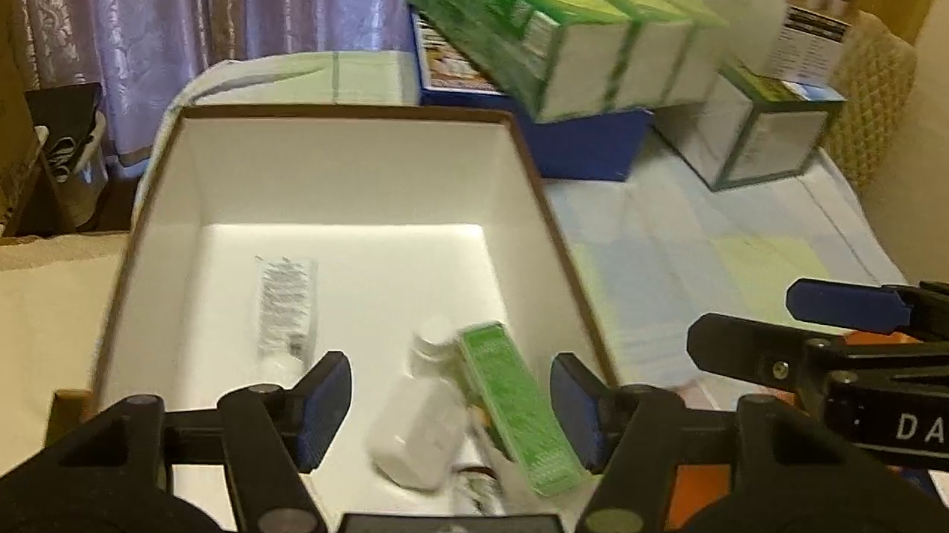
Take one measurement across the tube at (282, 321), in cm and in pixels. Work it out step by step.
Actual size: about 3.8 cm
Endpoints: (256, 321), (311, 322)
Size in pixels = sqrt((311 - 256)^2 + (322 - 321)^2) = 55 px
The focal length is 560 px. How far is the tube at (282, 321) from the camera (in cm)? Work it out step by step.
Depth = focal length * actual size / size in pixels = 560 * 3.8 / 55 = 38.7 cm
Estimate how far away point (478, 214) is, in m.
0.469
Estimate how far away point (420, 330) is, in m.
0.343
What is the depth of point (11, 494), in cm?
5.2
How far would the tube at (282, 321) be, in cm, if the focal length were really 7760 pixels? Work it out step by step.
Depth = focal length * actual size / size in pixels = 7760 * 3.8 / 55 = 536.1 cm
